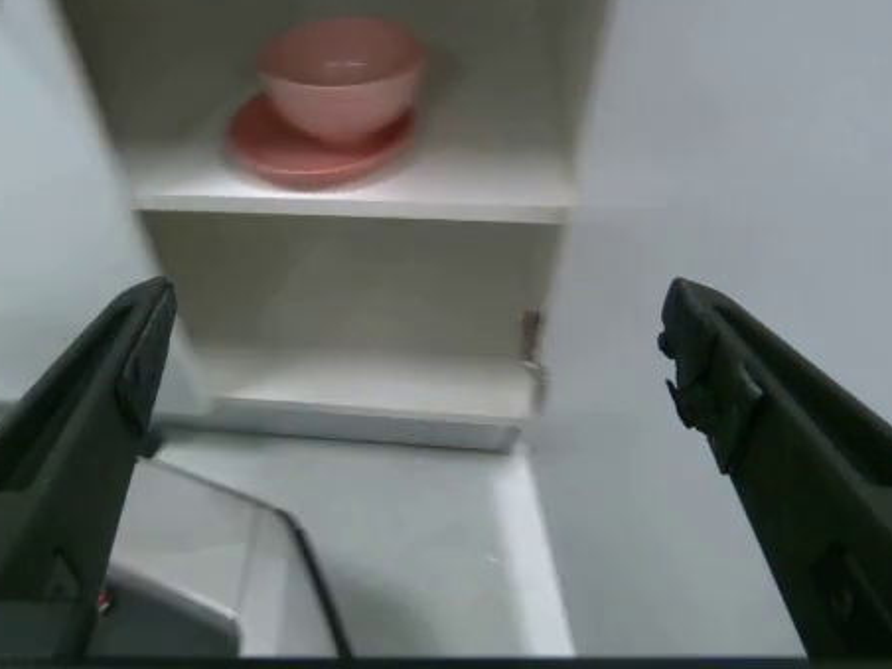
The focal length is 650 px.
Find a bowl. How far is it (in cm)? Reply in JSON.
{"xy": [340, 66], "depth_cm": 59.1}
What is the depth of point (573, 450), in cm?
54.0
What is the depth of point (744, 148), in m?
0.272
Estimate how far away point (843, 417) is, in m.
0.088
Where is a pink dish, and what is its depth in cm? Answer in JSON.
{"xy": [300, 164], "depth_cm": 53.1}
